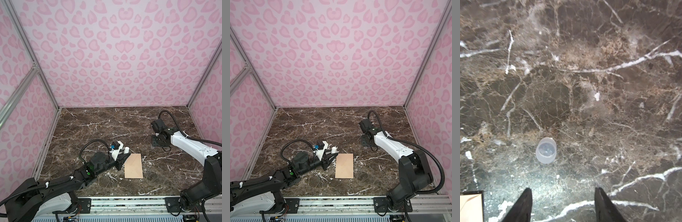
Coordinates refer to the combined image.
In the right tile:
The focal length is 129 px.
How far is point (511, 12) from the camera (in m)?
0.174
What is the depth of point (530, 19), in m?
0.176
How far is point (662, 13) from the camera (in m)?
0.191
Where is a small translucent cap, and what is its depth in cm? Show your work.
Location: (545, 150)
Endpoints: (535, 150), (556, 150)
Size in the image = 556 − 535 = 21 px
Physical size ≈ 2.6 cm
Depth = focal length × physical size / size in the image = 129 × 2.6 / 21 = 16.0 cm
